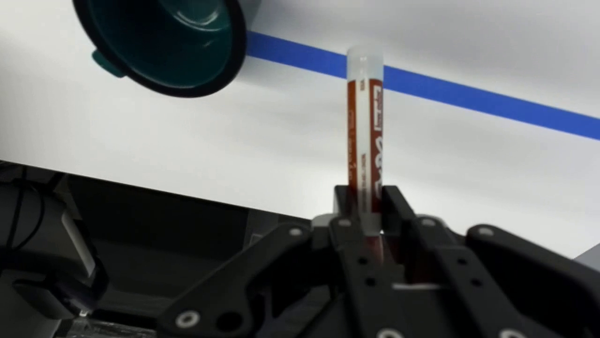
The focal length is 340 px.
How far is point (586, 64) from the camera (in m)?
0.295
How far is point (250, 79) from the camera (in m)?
0.340
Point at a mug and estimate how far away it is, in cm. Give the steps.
Pixel: (240, 52)
Opposite edges: (96, 49), (246, 49)
Size in pixels = 246 - 96 = 150 px
Physical size ≈ 9.8 cm
Distance = focal length · physical size / size in pixels = 340 · 9.8 / 150 = 22.2 cm
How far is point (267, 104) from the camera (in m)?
0.362
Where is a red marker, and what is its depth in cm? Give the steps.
Pixel: (363, 127)
Opposite edges: (348, 141), (382, 141)
Size in pixels = 382 - 348 = 34 px
Physical size ≈ 1.6 cm
Distance = focal length · physical size / size in pixels = 340 · 1.6 / 34 = 16.0 cm
